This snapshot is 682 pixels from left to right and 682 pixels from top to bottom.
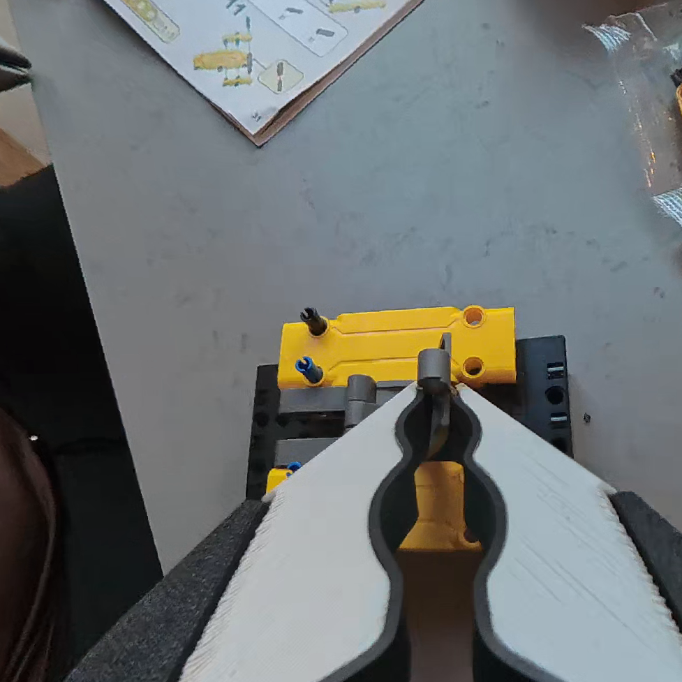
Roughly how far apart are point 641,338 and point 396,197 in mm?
116

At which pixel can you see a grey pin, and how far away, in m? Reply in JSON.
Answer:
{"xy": [435, 367], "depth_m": 0.127}

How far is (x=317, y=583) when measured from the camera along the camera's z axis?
77 mm

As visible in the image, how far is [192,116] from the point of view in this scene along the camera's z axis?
12.29 inches

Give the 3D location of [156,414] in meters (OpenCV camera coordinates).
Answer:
(-0.072, 0.033, 0.244)

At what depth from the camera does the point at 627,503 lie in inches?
3.33

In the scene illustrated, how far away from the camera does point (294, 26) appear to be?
0.311m

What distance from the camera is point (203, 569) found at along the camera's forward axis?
8.2 cm

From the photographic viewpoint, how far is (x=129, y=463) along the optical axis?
39.1 centimetres

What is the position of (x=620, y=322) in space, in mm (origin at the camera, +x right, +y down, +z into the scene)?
(98, -6, 187)

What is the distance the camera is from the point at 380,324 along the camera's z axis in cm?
17.8

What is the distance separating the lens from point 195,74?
320mm
